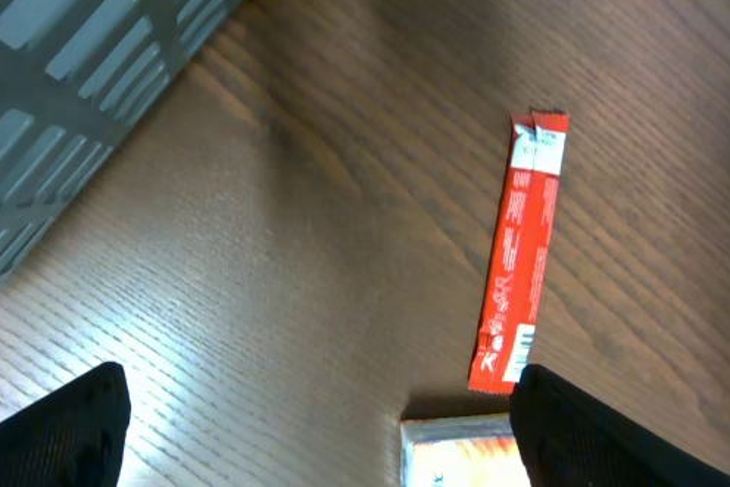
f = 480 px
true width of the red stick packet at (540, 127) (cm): 2.9
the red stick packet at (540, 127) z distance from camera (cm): 26.3
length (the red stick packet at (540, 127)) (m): 0.156
